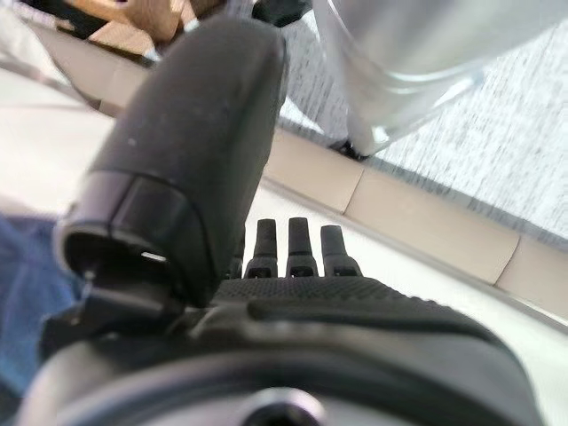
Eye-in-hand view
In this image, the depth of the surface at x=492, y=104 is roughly 51 centimetres.
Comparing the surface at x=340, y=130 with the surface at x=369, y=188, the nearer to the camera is the surface at x=369, y=188.
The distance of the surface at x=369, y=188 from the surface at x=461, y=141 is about 30 centimetres.
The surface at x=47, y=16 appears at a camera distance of 54 centimetres.
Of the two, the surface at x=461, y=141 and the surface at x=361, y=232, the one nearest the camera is the surface at x=361, y=232.
